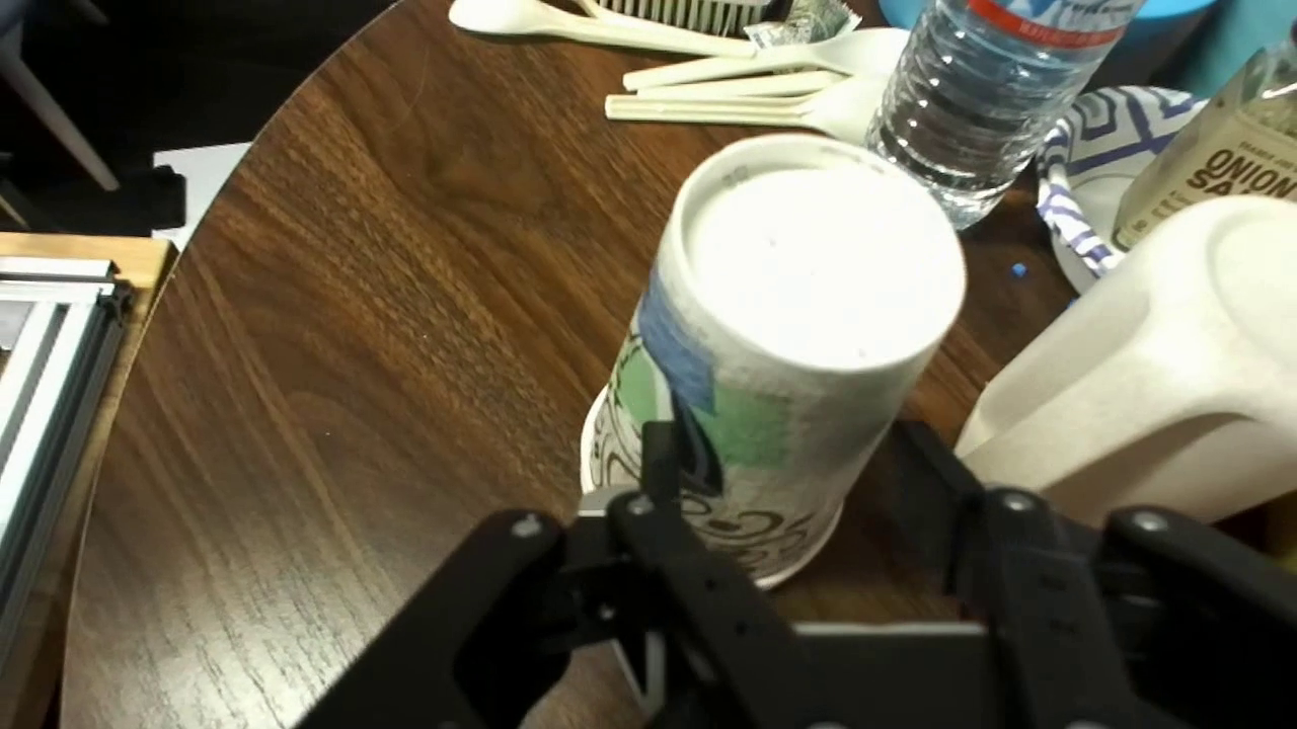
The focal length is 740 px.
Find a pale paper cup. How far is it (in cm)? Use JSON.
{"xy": [798, 307], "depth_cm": 13.2}
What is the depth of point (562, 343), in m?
0.269
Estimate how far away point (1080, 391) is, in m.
0.194
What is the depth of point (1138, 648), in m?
0.117
